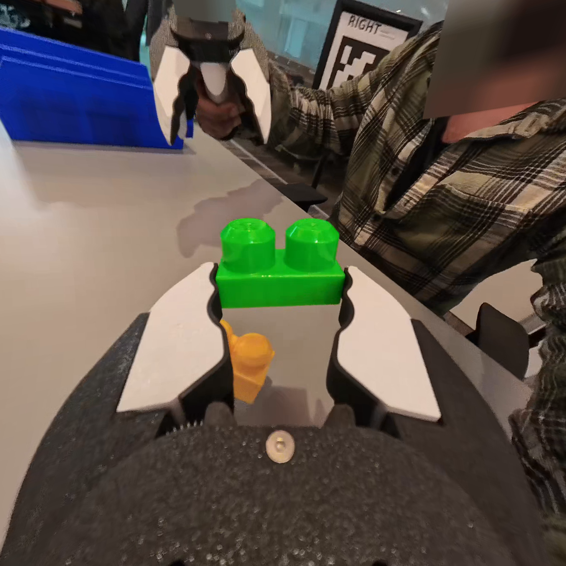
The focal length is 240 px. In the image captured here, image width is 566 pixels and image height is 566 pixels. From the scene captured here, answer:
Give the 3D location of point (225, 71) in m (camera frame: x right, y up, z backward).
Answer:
(-0.062, 0.227, -0.254)

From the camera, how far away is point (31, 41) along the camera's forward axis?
0.42 m

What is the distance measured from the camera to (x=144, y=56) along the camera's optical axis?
9.894 ft

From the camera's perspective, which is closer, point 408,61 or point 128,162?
point 408,61

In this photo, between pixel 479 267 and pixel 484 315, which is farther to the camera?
pixel 484 315

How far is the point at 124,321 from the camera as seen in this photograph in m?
0.21

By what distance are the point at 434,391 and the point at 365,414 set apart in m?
0.02

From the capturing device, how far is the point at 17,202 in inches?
10.94

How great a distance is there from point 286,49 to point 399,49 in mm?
3577

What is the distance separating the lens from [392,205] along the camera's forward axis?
366 mm

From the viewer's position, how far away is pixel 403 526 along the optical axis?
1.57 inches

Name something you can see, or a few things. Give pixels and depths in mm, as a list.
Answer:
- blue bin (70, 101): 366 mm
- plaid sleeve (368, 97): 407 mm
- grey table (92, 245): 266 mm

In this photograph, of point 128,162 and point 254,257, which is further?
point 128,162

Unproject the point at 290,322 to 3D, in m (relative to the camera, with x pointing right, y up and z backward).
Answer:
(0.009, -0.045, -0.272)

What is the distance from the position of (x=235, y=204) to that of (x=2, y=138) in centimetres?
35.1

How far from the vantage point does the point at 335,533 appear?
1.54 inches

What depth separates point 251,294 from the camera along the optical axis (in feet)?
0.39

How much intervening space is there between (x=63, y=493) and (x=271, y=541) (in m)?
0.04
